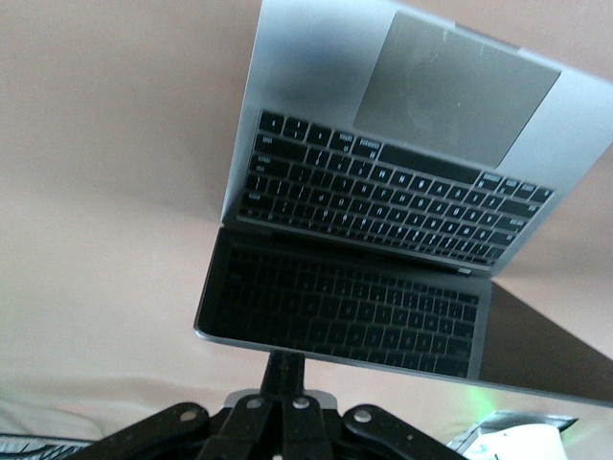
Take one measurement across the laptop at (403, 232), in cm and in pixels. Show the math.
True size ≈ 25.1 cm
Endpoints: (375, 367), (448, 21)
Apparent size = √((448 − 375)² + (367 − 21)²) = 354 px
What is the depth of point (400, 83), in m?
0.269
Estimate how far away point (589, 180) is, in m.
0.336
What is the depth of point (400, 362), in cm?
29.1
